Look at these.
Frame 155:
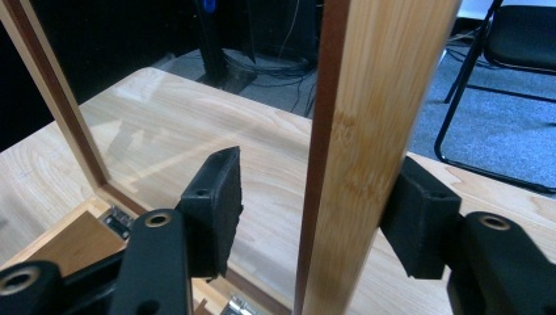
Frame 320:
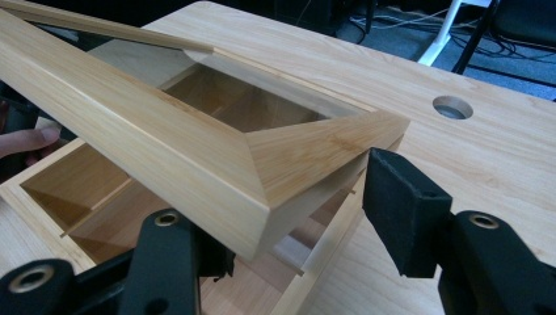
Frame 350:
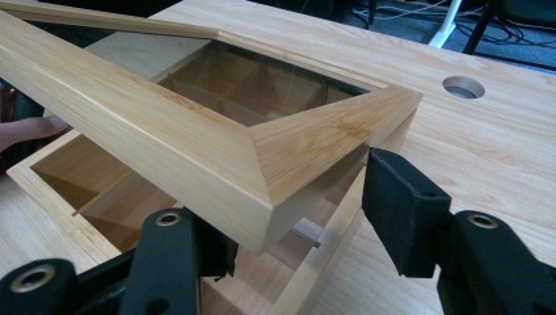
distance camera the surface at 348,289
About 0.215 m.
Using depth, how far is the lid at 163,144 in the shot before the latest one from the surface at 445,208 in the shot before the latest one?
About 0.071 m.
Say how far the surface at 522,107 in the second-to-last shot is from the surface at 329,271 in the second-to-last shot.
About 0.354 m.
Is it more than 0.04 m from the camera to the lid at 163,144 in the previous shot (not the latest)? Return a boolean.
True
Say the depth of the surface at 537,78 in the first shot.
About 1.374 m.
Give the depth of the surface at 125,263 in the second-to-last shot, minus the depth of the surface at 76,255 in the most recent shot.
-0.177 m.
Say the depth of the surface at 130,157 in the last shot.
About 0.080 m.
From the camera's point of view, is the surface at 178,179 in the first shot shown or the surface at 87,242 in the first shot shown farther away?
The surface at 178,179 in the first shot shown.
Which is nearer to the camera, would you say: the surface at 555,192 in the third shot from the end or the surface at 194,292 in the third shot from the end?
The surface at 194,292 in the third shot from the end.
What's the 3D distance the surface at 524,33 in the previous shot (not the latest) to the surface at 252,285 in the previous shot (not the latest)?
About 1.127 m.
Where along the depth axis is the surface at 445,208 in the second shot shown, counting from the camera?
About 0.071 m.
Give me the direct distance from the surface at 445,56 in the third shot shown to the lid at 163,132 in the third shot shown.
About 0.461 m.
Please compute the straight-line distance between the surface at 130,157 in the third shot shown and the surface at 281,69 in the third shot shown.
About 0.232 m.
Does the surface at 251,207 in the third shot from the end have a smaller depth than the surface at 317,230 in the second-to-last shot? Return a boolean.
False
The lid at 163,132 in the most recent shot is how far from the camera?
About 0.075 m.
